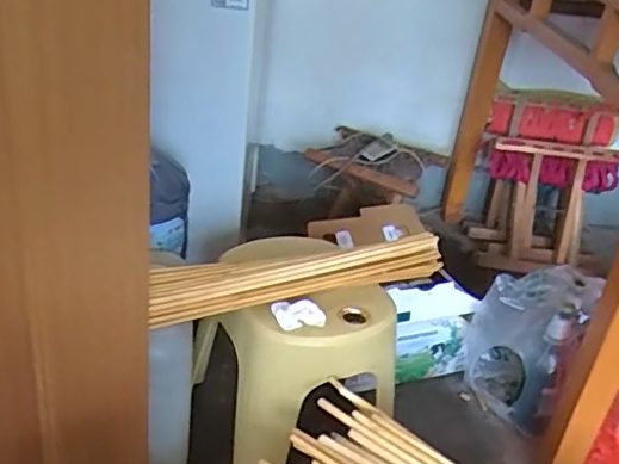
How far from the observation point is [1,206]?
647 millimetres

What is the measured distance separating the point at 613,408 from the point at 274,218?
1027 millimetres

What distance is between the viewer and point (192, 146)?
1.610 meters

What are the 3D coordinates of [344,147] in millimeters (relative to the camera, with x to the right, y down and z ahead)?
(88, -216, 1726)

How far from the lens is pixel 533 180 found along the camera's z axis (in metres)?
1.650

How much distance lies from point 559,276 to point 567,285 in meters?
0.020

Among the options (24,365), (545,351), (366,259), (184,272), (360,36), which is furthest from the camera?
(360,36)

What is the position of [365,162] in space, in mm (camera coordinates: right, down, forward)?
(134, -166, 1626)

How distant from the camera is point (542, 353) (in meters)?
1.164

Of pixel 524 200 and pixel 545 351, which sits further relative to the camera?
pixel 524 200

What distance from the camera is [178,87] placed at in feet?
4.670

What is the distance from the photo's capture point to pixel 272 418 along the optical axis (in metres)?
0.932

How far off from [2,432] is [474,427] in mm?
833

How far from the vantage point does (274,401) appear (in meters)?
0.926

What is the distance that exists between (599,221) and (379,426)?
1.355m

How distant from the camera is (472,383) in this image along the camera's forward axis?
4.257 ft

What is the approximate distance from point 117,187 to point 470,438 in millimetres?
803

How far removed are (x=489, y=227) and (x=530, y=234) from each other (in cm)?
13.2

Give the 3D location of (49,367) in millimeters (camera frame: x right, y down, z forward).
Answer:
(-285, 149, 727)

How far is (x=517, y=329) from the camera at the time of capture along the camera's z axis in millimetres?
1190

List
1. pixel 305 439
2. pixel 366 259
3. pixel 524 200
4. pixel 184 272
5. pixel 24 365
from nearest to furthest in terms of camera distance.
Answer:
pixel 24 365, pixel 305 439, pixel 184 272, pixel 366 259, pixel 524 200

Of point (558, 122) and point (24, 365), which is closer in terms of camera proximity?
point (24, 365)

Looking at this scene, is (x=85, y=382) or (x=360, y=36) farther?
(x=360, y=36)
